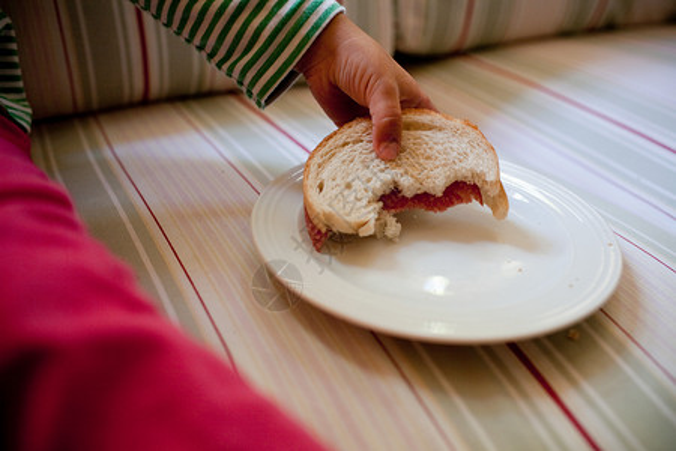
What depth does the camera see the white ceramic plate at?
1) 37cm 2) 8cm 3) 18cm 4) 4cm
1)
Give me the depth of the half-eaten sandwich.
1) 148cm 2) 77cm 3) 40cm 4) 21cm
3)
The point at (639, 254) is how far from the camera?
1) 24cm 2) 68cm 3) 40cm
3)
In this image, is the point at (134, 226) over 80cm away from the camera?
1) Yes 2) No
2)
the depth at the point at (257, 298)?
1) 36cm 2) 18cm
1)
